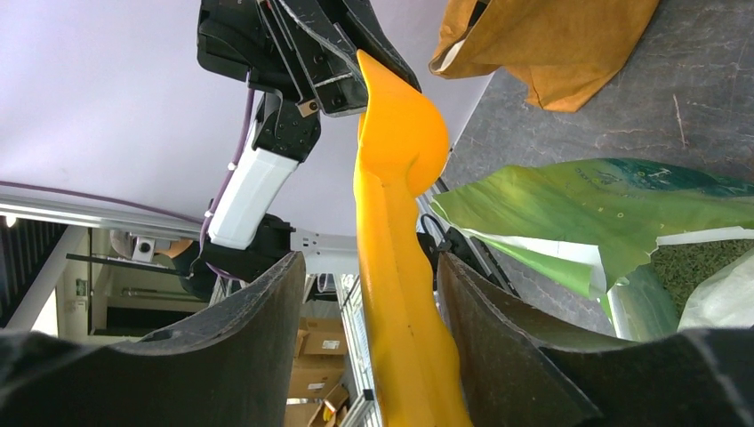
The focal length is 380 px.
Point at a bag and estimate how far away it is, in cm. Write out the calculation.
Position in the image: (561, 42)
Edges: (433, 56), (629, 56)
Apparent span = 629 - 433 = 196 px
Real span: about 25.6 cm
Distance from the camera = focal length * real span / apparent span = 380 * 25.6 / 196 = 49.6 cm
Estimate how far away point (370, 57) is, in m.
0.206
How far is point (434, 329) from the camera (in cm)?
10.8
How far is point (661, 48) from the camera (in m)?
0.464
